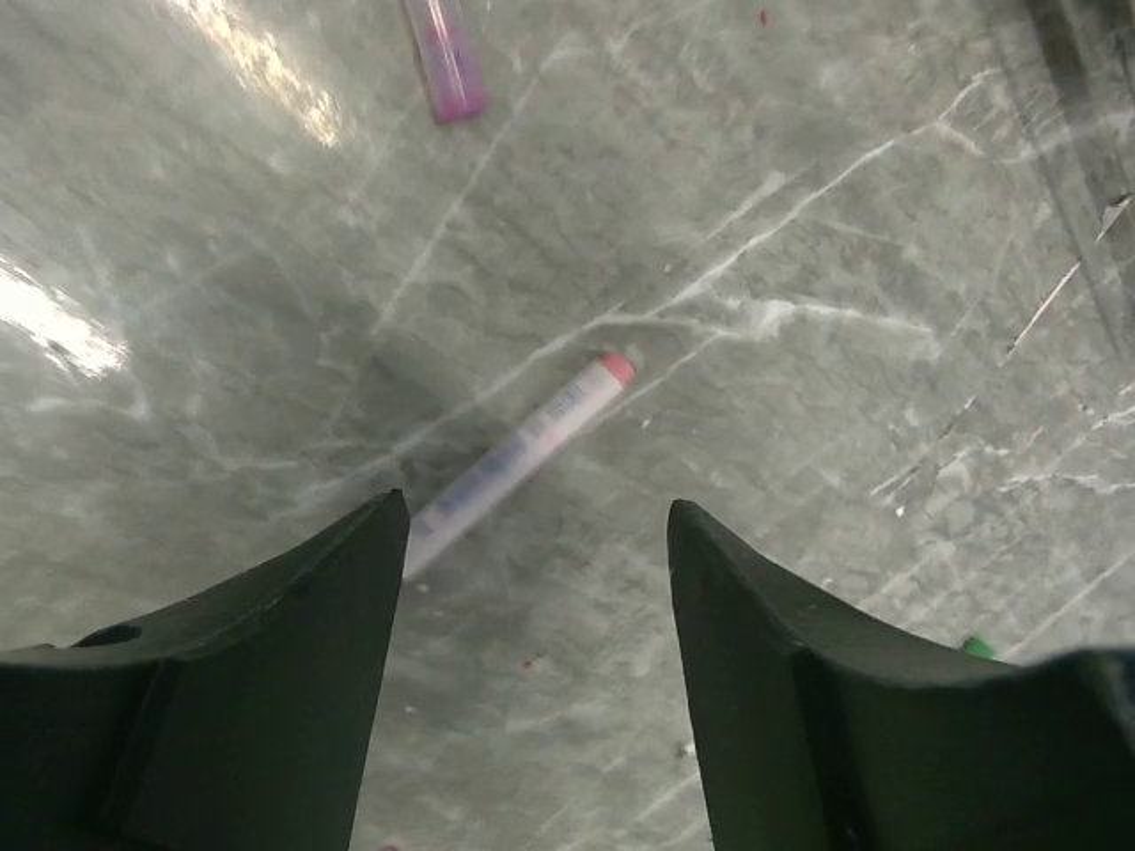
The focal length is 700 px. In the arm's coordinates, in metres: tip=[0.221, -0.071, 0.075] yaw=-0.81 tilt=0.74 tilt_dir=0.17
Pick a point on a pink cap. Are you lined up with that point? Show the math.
Pink cap: at (616, 364)
Going straight down, the gripper lands at: (447, 434)
Offset right in the picture ≈ 0.056 m
Offset up in the picture ≈ 0.017 m
Picture right, in the arm's axes = (cos(yaw), sin(yaw)) = (cos(-0.81), sin(-0.81)) = (0.689, -0.724)
Picture up, in the arm's axes = (-sin(yaw), cos(yaw)) = (0.724, 0.689)
Move = offset right × picture right + offset up × picture up = 0.056 × (0.689, -0.724) + 0.017 × (0.724, 0.689) = (0.051, -0.029) m
Goal = tip + move = (0.221, -0.071) + (0.051, -0.029) = (0.272, -0.100) m
Length of the move = √(0.051² + (-0.029)²) = 0.059 m
Lined up (within 0.02 m)? 0.059 ≥ 0.02, so no
